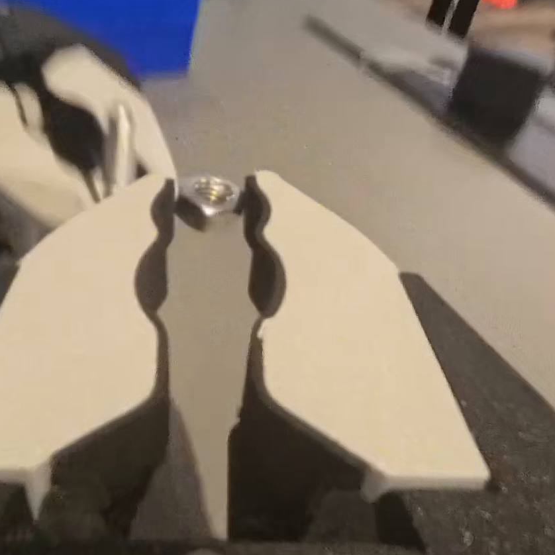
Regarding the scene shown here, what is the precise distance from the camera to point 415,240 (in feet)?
1.300

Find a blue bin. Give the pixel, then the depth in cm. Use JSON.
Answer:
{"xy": [97, 2], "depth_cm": 42.2}

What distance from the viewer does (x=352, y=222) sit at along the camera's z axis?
0.401 m

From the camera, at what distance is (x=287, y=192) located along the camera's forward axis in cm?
11.7

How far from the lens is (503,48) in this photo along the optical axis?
525mm

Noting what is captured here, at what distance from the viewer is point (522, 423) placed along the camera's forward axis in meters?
0.076

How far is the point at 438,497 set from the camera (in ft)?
0.220

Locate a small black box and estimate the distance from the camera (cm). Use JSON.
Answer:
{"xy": [493, 88], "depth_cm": 53.9}

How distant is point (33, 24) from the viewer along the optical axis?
0.215 m

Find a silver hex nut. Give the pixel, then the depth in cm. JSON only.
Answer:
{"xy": [206, 200], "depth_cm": 13.1}

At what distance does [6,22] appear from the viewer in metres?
0.212
